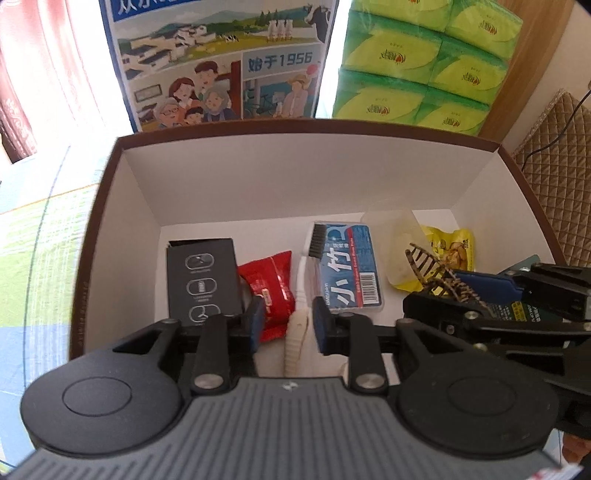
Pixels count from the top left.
Of the yellow snack bag at x=451, y=247 and the white toothbrush at x=301, y=288, which is a longer way from the camera?
=> yellow snack bag
Which is closer: the black carton at x=201, y=281, the brown box at x=296, y=127?
=> black carton
Need to know the nearer one: the surface at x=372, y=95 or the blue pack at x=351, y=273.
=> blue pack at x=351, y=273
I'd like the distance from the camera to the red packet at x=273, y=288. (in inches)
=> 8.4
With the surface at x=482, y=285 as zero, what's the depth of the milk carton at x=222, y=63? (in inches)
=> 2.9
